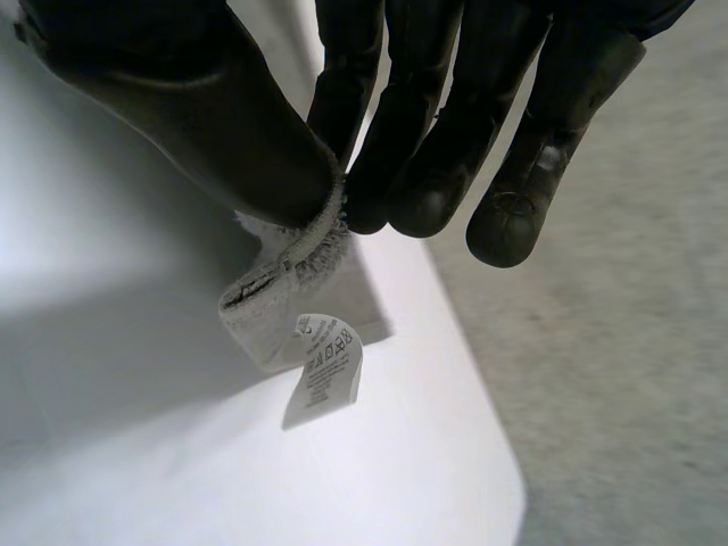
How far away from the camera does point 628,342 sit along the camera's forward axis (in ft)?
1.86

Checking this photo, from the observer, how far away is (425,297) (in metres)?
0.62

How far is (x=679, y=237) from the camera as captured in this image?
1.717 ft

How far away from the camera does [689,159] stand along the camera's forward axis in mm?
508

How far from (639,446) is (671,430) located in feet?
0.14

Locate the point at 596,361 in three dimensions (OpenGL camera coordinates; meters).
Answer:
(0.313, -0.122, -0.589)

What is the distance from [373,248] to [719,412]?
1.497 feet

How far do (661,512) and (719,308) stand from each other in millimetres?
279

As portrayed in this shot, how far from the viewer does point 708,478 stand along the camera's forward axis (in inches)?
21.43

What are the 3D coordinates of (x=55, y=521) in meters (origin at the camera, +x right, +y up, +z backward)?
(-0.139, -0.115, -0.202)

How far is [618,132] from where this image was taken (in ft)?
1.77

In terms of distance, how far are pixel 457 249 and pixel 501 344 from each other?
0.15m

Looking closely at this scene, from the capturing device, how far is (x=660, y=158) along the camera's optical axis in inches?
20.60

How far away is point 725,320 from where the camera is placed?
0.51 meters

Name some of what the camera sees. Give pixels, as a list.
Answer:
- small white printed care label (325,362)
